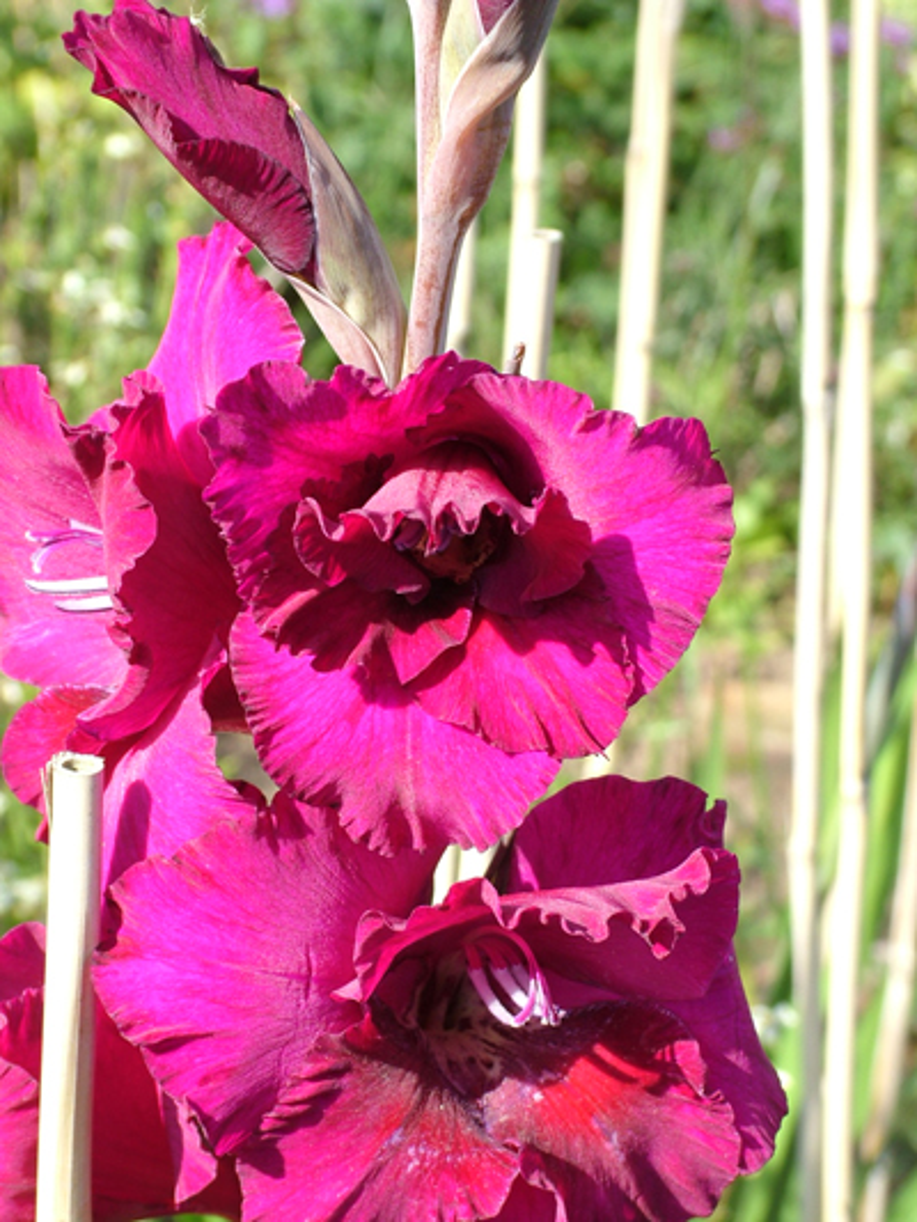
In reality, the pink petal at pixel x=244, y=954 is 5.0 cm wide.
